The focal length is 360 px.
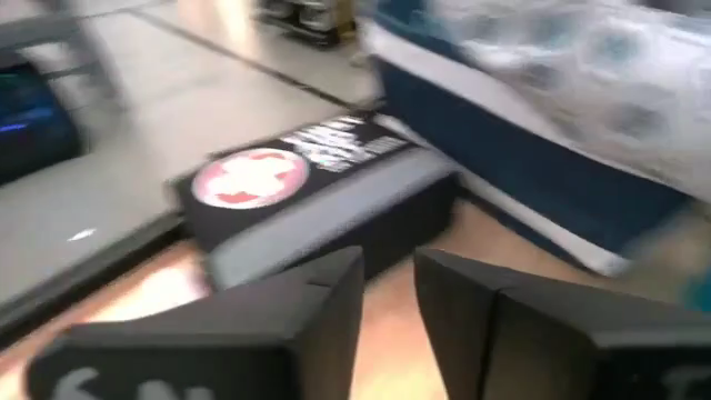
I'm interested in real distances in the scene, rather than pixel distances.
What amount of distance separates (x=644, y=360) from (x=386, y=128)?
27.2cm

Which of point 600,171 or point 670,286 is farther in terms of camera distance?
point 670,286

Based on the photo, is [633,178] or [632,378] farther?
[633,178]

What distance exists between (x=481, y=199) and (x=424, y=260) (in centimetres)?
23.1

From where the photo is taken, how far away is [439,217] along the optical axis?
281mm

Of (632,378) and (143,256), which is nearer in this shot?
(632,378)

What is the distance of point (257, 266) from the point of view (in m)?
0.199

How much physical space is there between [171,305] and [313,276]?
0.228 metres

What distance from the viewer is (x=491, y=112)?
230 millimetres

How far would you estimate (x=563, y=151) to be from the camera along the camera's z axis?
8.28 inches

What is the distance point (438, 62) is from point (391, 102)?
0.067 meters

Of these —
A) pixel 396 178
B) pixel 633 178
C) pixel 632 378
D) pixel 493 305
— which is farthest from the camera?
pixel 396 178

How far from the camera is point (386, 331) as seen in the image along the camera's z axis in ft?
0.771

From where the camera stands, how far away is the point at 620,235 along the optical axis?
0.729 feet

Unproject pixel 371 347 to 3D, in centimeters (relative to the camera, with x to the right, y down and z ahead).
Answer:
(0.8, 9.1, 22.7)

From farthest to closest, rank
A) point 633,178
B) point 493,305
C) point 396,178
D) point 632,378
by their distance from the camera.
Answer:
point 396,178, point 633,178, point 493,305, point 632,378

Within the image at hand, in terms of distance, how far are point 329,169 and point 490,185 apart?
0.399 ft

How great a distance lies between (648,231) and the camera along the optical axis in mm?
213

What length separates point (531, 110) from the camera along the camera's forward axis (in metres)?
0.206

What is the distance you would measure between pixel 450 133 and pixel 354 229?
106mm

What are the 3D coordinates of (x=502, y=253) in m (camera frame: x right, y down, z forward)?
(0.113, 0.040, 0.282)

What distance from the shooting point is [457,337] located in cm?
7.7

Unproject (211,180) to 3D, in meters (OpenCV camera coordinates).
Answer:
(-0.108, -0.017, 0.264)
